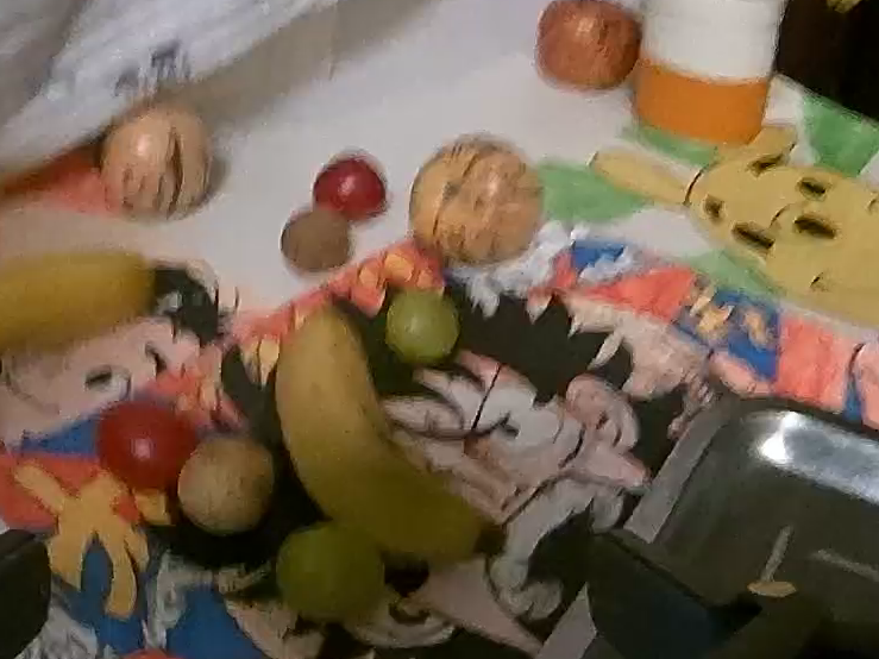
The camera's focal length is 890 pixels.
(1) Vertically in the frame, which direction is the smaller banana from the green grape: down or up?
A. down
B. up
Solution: B
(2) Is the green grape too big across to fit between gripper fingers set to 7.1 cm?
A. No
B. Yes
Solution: A
